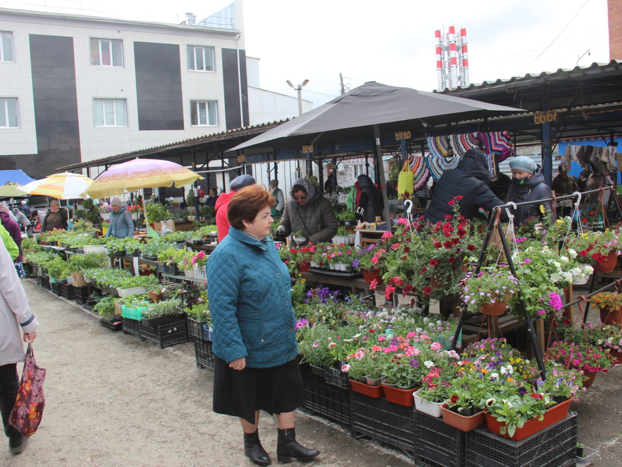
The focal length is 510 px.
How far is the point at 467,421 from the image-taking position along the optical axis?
258cm

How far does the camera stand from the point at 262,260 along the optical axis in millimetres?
2999

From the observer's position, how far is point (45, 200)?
23.7 meters

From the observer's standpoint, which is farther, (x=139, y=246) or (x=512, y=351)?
(x=139, y=246)

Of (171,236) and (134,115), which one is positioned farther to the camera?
(134,115)

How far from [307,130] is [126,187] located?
4.68 metres

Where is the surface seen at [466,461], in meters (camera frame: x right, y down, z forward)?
(0.83, 1.22, 2.70)

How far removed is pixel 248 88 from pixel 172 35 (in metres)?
4.72

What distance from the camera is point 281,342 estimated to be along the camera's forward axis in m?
2.99

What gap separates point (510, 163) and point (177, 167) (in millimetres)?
5705

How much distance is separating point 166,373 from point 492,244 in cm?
345

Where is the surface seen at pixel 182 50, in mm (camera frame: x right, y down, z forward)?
(-6710, -9584, 26661)

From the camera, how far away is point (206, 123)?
90.1 feet

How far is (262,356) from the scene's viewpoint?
293 centimetres

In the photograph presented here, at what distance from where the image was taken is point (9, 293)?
10.7 ft

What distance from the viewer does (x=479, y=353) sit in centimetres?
312

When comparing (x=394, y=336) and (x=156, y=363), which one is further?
(x=156, y=363)

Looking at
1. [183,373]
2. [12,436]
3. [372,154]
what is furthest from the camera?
[372,154]

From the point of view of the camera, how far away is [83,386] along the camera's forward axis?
486cm

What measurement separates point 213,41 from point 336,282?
84.0 feet

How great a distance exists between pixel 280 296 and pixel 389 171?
21.1 ft

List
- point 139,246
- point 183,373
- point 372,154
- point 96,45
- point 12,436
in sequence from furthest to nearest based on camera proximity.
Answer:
point 96,45 > point 372,154 > point 139,246 > point 183,373 > point 12,436

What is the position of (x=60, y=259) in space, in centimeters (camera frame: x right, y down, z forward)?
(-480, 50, 980)
